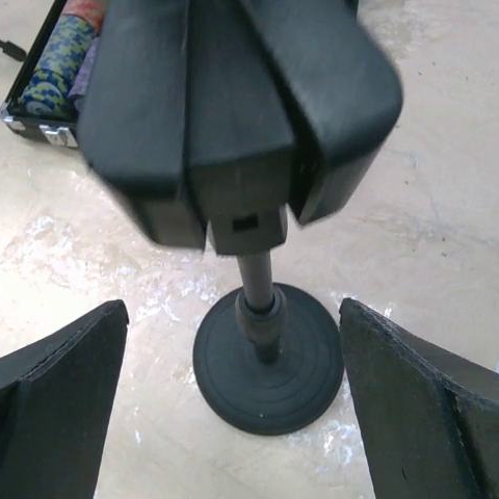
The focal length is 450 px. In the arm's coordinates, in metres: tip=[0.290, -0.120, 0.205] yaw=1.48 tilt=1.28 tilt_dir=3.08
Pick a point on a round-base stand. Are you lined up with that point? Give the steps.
Round-base stand: pixel (267, 397)
Spot straight below the gripper: (229, 335)
Offset right in the image ≈ 0.009 m
Offset up in the image ≈ 0.009 m, after correcting for the viewing angle (in raw pixels, the point is below the landing spot)
Image right, in the arm's axes = (cos(yaw), sin(yaw)) = (cos(1.48), sin(1.48)) = (0.091, 0.996)
Image up, in the arm's axes = (-sin(yaw), cos(yaw)) = (-0.996, 0.091)
Move = offset right · image right + offset up · image up = 0.009 · (0.091, 0.996) + 0.009 · (-0.996, 0.091) = (-0.008, 0.010) m
New position = tip + move = (0.290, -0.120) + (-0.008, 0.010) = (0.282, -0.110) m
Length of the move = √((-0.008)² + 0.010²) = 0.013 m
Lined up (within 0.02 m)? 0.013 < 0.02, so yes
